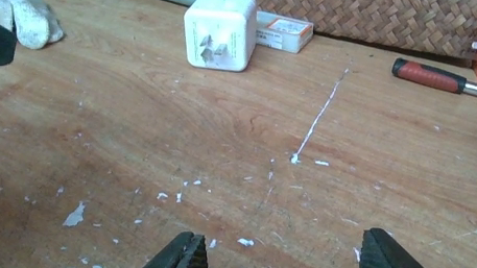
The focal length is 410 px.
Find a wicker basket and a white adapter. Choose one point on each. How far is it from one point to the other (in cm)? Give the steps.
Wicker basket: pixel (386, 4), depth ≈ 41.0 cm
White adapter: pixel (219, 22), depth ≈ 35.6 cm
Offset in the image plane ≈ 16.4 cm
Depth offset = 41.0 − 35.6 = 5.4 cm
Total distance = √(offset in the image plane² + depth offset²) = √(16.4² + 5.4²) = 17.3 cm
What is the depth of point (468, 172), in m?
0.29
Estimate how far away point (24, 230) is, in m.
0.22
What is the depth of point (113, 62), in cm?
38.6
